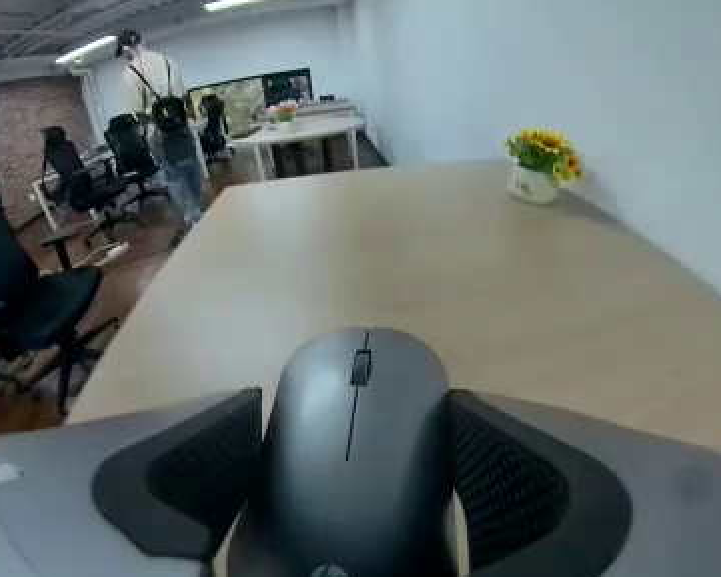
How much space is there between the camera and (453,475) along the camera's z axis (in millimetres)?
92

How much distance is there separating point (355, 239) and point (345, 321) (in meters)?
0.227

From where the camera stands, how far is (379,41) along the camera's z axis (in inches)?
95.29

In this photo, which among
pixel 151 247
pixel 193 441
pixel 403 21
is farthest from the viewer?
pixel 151 247

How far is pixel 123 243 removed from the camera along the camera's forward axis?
250.9 centimetres

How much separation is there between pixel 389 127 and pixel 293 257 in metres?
2.730

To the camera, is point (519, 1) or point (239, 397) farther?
point (519, 1)

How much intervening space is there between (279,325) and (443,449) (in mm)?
356

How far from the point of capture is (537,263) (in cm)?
47.2

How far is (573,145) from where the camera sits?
0.636 m

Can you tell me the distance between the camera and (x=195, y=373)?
0.357m

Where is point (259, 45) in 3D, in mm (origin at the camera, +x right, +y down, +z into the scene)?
(-1810, -4221, 4124)

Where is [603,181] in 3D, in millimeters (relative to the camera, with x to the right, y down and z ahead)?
(583, -238, 572)

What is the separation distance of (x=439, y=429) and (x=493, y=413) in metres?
0.023

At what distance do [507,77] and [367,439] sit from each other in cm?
117.3

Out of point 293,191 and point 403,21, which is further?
point 403,21

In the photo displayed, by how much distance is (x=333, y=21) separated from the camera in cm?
405.1

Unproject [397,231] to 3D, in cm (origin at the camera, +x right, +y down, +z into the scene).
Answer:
(7.7, -11.6, 60.7)

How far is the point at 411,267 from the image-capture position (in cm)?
50.2

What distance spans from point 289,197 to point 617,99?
86.1cm

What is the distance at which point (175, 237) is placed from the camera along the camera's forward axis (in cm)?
253.8

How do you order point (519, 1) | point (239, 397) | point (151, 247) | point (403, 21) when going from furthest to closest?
point (151, 247), point (403, 21), point (519, 1), point (239, 397)

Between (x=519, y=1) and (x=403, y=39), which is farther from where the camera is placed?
(x=403, y=39)
